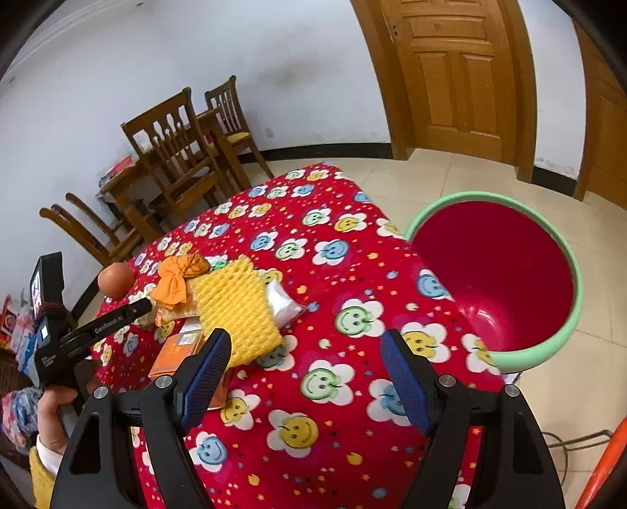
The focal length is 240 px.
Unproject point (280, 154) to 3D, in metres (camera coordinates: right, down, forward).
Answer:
(-0.254, -1.052, 2.073)

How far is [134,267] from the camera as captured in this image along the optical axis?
41.6cm

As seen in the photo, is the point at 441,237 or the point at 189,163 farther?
the point at 189,163

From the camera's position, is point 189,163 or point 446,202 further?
point 189,163

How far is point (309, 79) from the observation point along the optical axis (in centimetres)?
133.2

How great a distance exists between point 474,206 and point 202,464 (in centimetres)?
42.7

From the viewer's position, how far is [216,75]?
1604 millimetres

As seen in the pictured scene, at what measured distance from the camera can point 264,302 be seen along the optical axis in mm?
175

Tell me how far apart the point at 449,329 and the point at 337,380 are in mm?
90

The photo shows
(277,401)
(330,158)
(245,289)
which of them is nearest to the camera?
(277,401)

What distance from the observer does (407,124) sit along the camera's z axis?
1.354m

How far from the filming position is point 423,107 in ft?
4.110

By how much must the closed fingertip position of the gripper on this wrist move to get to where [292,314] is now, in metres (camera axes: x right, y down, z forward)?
(-0.014, 0.001, 0.066)

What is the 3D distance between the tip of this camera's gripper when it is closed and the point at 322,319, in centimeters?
7.0

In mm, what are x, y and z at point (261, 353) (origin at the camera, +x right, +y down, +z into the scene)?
(-33, 59, 160)

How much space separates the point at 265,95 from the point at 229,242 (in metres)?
1.904

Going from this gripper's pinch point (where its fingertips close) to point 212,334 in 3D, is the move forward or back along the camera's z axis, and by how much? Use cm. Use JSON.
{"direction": "back", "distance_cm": 3.1}

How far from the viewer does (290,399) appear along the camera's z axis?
158 mm

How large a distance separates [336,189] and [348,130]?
4.972 ft

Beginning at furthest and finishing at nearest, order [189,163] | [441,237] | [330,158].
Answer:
1. [330,158]
2. [189,163]
3. [441,237]

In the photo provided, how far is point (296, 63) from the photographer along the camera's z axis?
125.9cm

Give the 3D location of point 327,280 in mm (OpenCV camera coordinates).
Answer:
(18, 12, 223)

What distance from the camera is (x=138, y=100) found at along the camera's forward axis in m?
1.534

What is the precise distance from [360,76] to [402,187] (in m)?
0.789

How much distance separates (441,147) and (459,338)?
175.9 centimetres

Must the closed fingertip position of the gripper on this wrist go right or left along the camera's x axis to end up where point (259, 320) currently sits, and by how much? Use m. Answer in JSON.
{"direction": "left", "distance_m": 0.035}
